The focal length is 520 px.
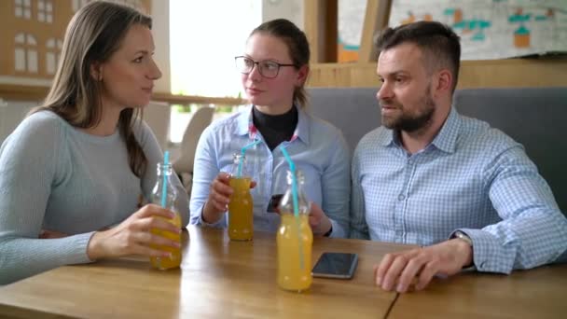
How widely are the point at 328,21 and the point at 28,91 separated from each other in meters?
2.34

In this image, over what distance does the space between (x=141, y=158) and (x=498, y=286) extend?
1.14 meters

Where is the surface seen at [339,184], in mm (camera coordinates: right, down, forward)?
(204, 89, 1884)

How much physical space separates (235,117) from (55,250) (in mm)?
905

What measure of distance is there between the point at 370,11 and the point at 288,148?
998 millimetres

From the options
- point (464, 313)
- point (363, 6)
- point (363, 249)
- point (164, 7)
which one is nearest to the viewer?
point (464, 313)

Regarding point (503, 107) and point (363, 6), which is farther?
point (363, 6)

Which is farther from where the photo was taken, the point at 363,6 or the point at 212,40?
the point at 212,40

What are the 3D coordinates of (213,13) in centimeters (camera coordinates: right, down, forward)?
(-84, -174, 620)

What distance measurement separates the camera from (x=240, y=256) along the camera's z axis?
1.25m

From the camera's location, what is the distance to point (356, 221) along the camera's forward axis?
187cm

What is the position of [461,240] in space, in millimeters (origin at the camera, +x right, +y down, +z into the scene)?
(407, 185, 1193)

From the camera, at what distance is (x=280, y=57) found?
1.91 metres

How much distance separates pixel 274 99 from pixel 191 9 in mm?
4488

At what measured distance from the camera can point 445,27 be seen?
182 centimetres

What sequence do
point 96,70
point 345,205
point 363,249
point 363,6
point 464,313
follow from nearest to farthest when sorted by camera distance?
point 464,313
point 363,249
point 96,70
point 345,205
point 363,6

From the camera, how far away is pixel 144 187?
1.72 m

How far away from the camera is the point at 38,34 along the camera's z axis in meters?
4.13

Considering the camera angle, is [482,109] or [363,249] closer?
[363,249]

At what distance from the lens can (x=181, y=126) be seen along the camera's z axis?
6008mm

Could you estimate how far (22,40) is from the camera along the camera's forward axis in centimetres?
400

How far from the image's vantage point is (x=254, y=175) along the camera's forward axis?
179 cm

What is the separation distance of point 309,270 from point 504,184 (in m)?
0.76
